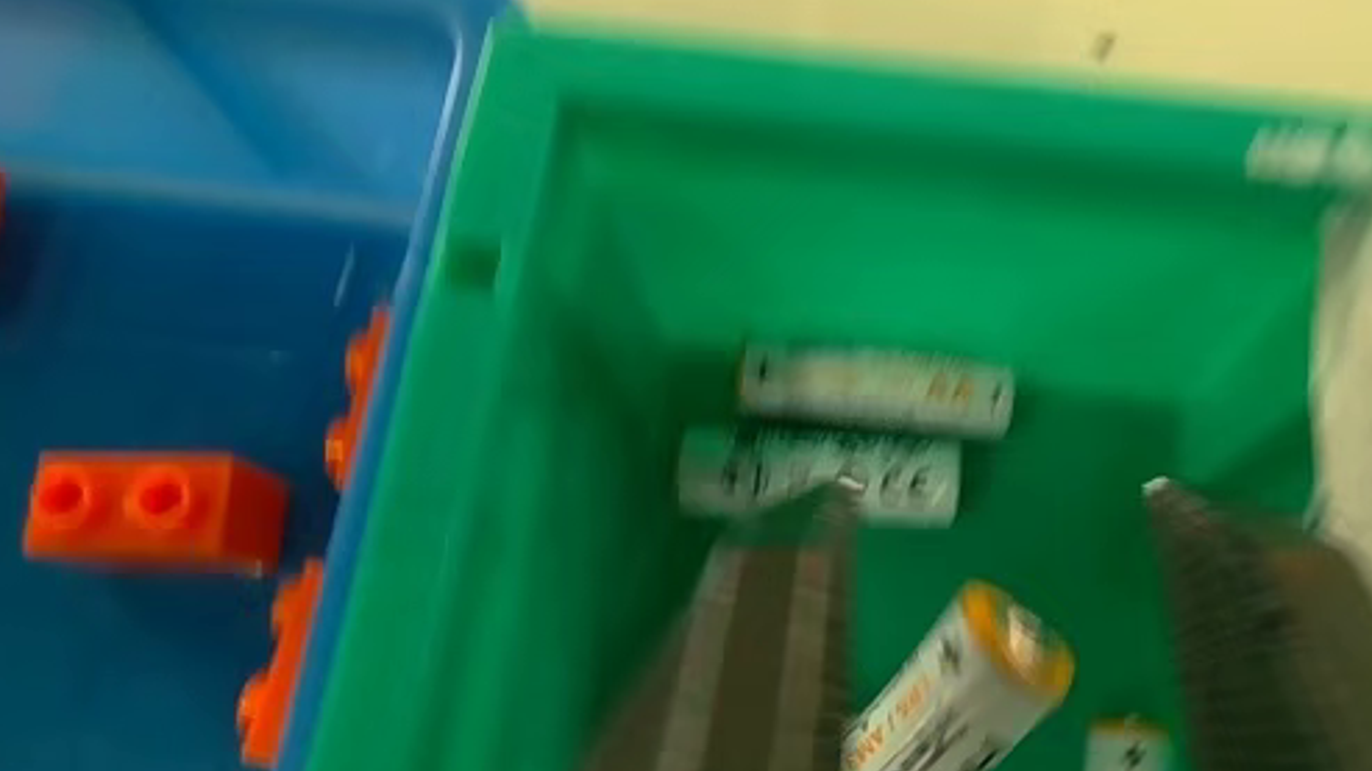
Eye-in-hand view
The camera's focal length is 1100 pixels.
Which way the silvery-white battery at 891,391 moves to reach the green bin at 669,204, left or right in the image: left.
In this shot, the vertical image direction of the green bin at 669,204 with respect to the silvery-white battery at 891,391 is up.
